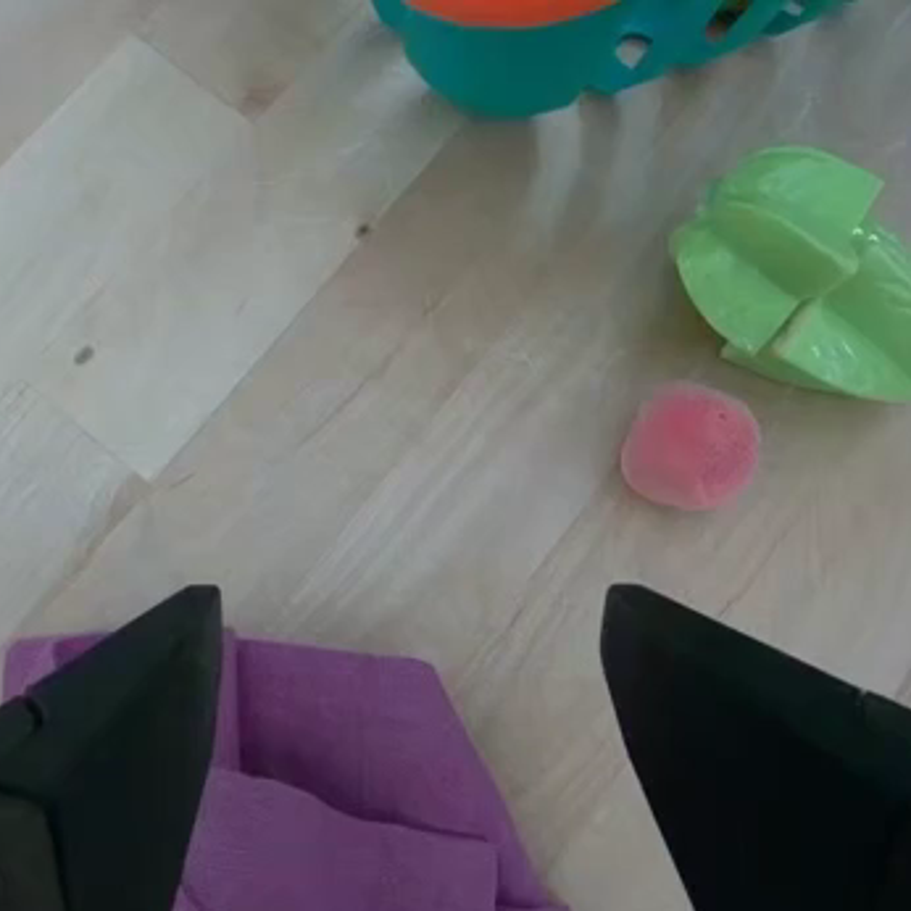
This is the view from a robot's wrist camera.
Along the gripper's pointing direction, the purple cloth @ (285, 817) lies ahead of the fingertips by 0.034 m.
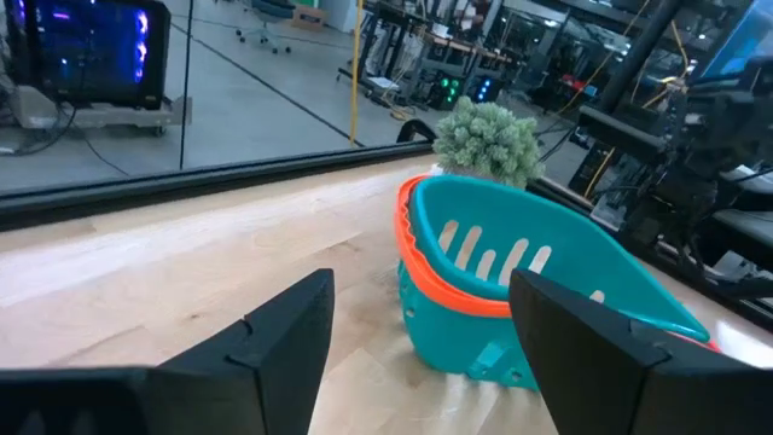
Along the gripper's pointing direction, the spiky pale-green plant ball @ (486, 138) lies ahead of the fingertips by 0.400 m.
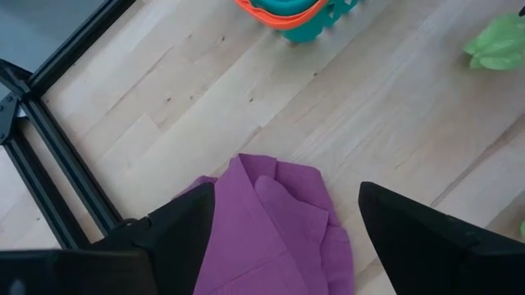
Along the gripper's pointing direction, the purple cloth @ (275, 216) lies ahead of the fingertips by 0.107 m.
